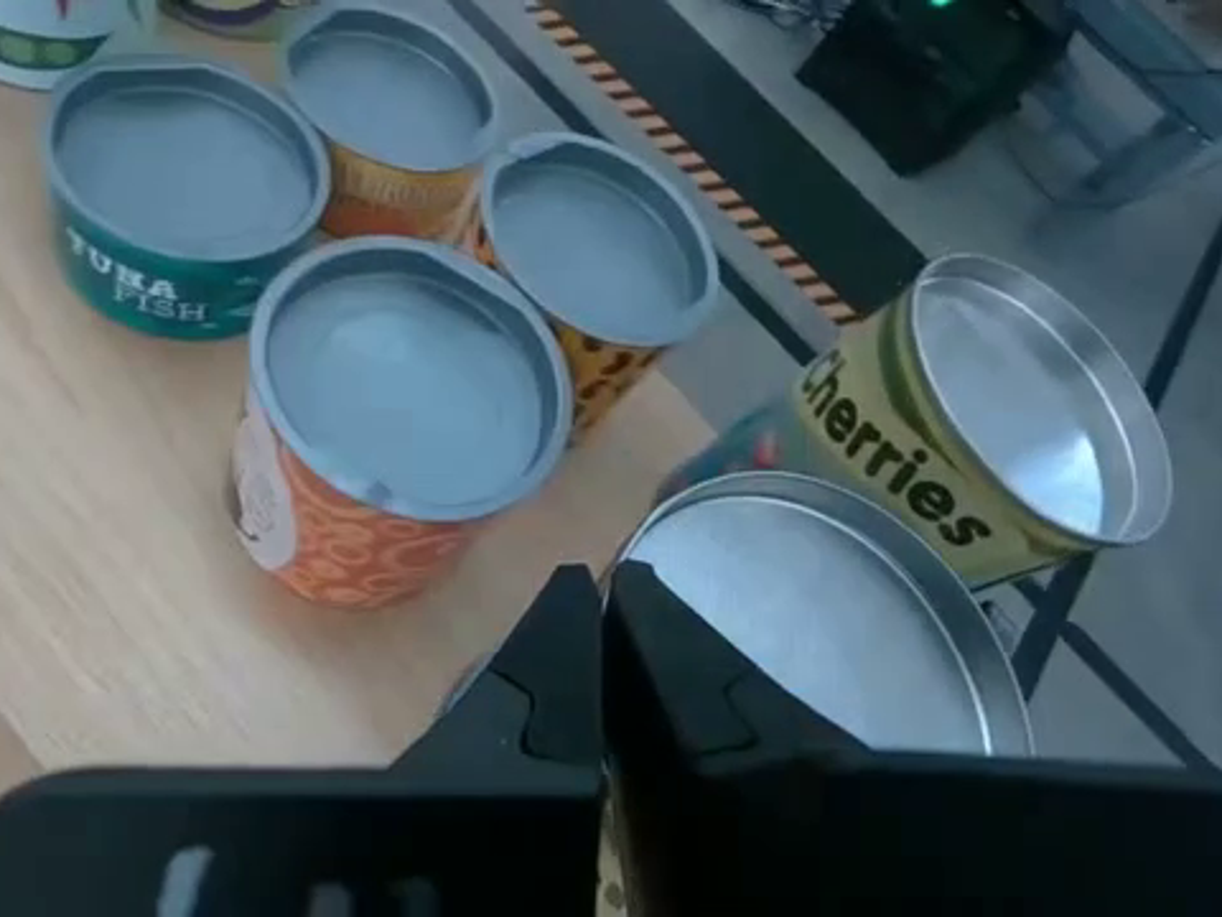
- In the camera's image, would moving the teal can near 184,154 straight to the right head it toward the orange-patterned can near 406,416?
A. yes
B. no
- A.
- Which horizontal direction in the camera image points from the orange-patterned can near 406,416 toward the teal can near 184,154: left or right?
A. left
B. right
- A.
